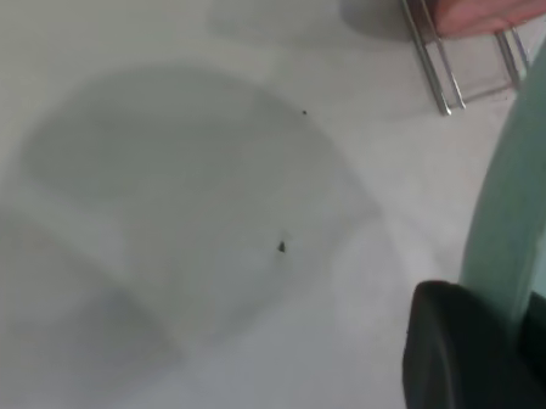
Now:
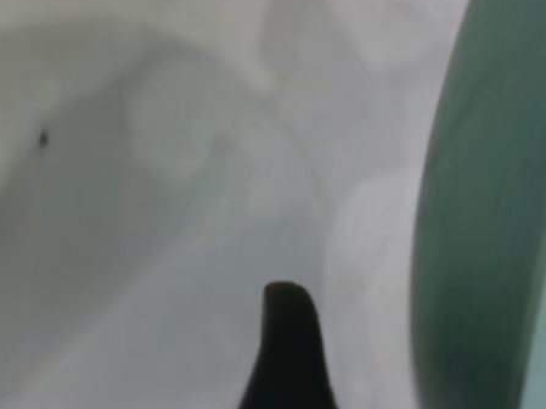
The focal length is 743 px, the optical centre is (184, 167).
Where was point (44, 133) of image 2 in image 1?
[282, 243]
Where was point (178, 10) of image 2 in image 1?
[399, 151]
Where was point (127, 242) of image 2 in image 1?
[334, 350]
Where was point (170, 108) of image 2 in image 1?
[383, 236]
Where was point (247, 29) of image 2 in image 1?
[455, 176]
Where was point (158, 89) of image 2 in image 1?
[375, 217]
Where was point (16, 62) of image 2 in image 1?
[270, 177]
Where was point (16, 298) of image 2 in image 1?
[244, 379]
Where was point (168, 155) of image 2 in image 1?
[376, 278]
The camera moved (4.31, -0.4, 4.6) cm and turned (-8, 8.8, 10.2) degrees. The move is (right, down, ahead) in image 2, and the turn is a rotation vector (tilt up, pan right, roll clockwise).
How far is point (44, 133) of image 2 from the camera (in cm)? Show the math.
Same point in image 1: (282, 243)
Lens distortion: small
With the camera's turn undone = (282, 243) rotated by (8, -8.8, -10.2) degrees = (170, 131)
Disparity in x = 170 - 44 = 126 px
Pixels from centre = 170 - 184 = -14 px
Depth = (focal length * move right - pixels from centre * move ahead) / disparity = (743 * 4.31 - (-14) * 4.6) / 126 = (3202.33 - (-64.4)) / 126 = 3266.73 / 126 = 25.9 cm
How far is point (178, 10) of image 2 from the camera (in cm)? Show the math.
Same point in image 1: (399, 151)
Lens distortion: small
With the camera's turn undone = (399, 151) rotated by (8, -8.8, -10.2) degrees = (267, 21)
Disparity in x = 267 - 178 = 89 px
Pixels from centre = 267 - 184 = 83 px
Depth = (focal length * move right - pixels from centre * move ahead) / disparity = (743 * 4.31 - 83 * 4.6) / 89 = (3202.33 - 381.8) / 89 = 2820.53 / 89 = 31.7 cm
